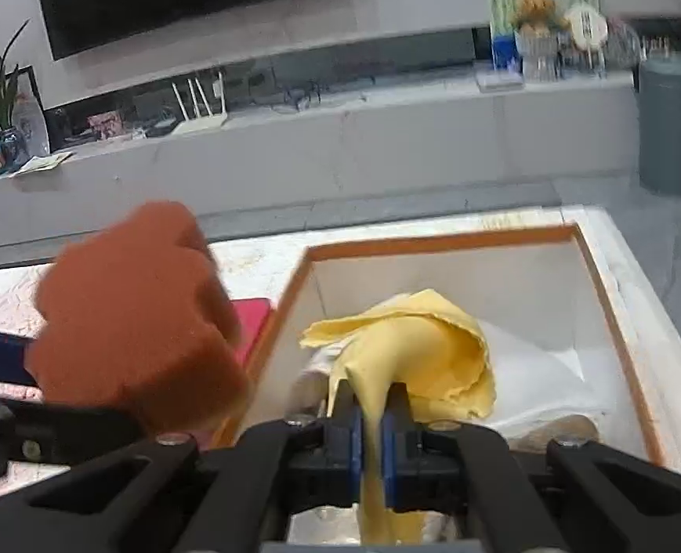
Need to know if the point at 387,374 is further from the camera than the point at 359,197. no
What depth would a depth sensor at the camera report for the point at 248,180? Report lengths in feet. Just the number. 6.3
In this image, is the point at 542,377 over 0.7ft away from the camera? yes
